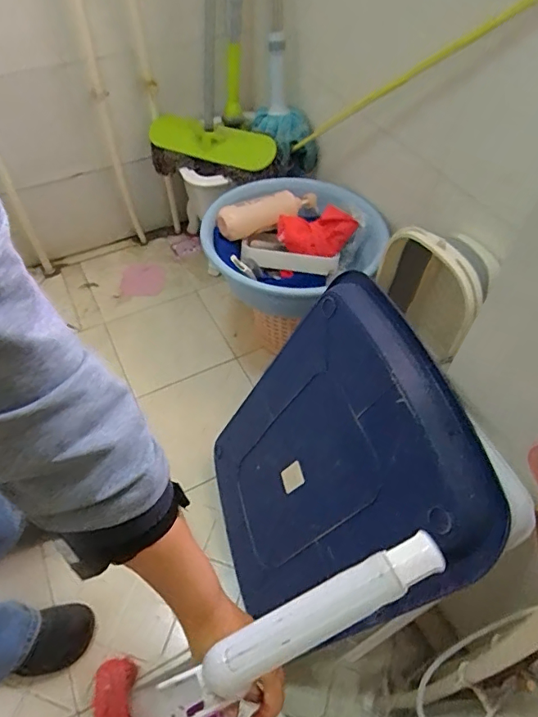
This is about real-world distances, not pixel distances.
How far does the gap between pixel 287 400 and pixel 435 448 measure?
1.157 feet

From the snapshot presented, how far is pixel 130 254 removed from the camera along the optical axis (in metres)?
1.969

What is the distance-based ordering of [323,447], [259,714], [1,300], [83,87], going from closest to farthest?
[1,300] < [259,714] < [323,447] < [83,87]

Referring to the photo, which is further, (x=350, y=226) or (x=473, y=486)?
(x=350, y=226)

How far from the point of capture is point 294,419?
0.926 meters

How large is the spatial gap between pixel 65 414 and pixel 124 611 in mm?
907

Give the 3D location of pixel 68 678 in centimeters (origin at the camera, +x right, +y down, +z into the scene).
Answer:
(-39.1, 62.2, 95.8)

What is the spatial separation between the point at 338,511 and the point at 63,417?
0.612 meters

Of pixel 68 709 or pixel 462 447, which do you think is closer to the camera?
pixel 462 447

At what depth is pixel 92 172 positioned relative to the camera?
179.9 cm

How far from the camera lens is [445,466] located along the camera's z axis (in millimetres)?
658

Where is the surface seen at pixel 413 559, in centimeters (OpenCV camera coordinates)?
(7.6, 10.6, 25.9)

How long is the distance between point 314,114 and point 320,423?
131.3 cm

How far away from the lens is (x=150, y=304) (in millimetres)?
1790

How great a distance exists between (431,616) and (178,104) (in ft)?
5.617

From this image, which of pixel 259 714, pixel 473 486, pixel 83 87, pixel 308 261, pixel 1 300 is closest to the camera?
pixel 1 300

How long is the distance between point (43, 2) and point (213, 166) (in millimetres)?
702

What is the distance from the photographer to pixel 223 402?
152.4 centimetres

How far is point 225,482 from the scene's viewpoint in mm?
1144

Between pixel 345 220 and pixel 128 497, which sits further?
pixel 345 220

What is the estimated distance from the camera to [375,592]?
0.850ft

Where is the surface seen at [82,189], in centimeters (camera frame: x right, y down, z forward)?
(-71.0, -64.5, 182.6)

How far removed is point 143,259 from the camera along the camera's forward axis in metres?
1.964
